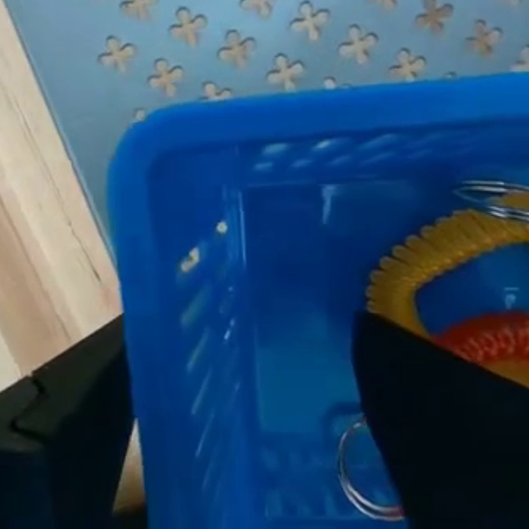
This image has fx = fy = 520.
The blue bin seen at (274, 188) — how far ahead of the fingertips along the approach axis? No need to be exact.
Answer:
2 centimetres
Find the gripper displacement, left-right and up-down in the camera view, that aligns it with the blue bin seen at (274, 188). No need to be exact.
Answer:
right: 1 centimetre, up: 3 centimetres
